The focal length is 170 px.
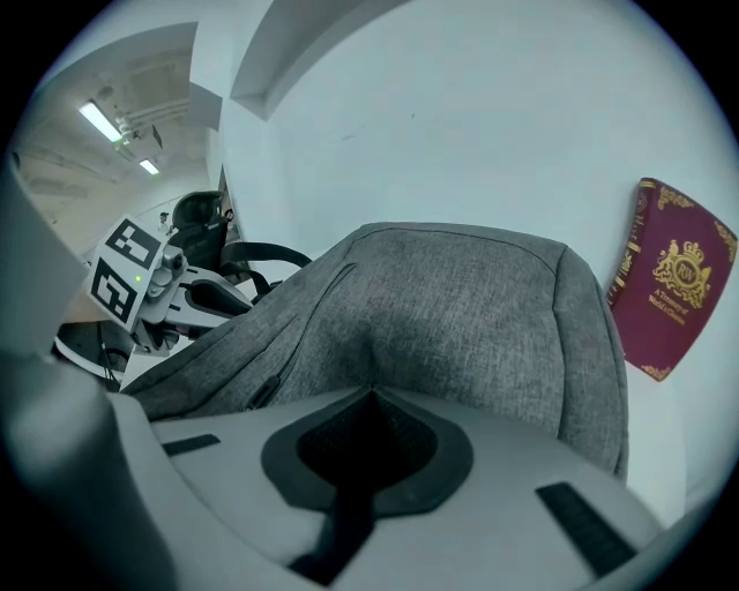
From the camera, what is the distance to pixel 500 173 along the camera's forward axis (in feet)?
0.586

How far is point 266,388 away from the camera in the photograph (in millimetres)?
120

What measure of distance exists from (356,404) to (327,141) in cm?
55.3

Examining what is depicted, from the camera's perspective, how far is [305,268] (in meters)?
0.201

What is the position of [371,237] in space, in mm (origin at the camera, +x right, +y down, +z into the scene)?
(-1, -63, 172)

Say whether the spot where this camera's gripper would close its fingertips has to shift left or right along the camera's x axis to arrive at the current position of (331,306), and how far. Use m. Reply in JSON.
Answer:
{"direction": "left", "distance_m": 0.026}

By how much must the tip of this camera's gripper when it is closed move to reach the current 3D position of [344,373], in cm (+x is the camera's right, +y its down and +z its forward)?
(-1.2, 0.0, 1.1)

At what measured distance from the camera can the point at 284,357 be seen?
13.2cm

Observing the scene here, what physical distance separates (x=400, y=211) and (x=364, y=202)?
104mm

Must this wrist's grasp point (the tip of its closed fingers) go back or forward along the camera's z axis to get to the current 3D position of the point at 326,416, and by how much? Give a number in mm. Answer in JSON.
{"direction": "back", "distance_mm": 39}

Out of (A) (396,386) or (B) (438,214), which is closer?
(A) (396,386)

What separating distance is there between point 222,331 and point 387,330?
16.4cm

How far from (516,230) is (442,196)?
0.128 m

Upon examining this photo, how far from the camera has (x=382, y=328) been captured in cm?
11.9

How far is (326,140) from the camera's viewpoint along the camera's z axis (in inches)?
14.07

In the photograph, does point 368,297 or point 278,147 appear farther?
point 278,147

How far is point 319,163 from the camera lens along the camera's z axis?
416 mm

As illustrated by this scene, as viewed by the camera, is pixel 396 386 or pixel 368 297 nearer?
pixel 396 386

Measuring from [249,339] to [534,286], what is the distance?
24.1 centimetres

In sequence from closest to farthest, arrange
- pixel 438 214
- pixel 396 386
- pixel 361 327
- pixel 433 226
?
pixel 396 386, pixel 361 327, pixel 433 226, pixel 438 214

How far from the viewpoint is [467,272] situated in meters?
0.117

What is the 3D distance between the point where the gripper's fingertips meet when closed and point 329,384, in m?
0.027

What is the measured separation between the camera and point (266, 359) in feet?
0.435

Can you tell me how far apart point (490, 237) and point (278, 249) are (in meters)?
0.249

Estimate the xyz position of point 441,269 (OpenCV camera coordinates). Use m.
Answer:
(0.052, -0.022, 0.123)

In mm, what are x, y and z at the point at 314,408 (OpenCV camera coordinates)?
(-27, 52, 73)

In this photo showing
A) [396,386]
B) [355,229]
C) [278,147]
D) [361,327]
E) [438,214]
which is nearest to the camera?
[396,386]
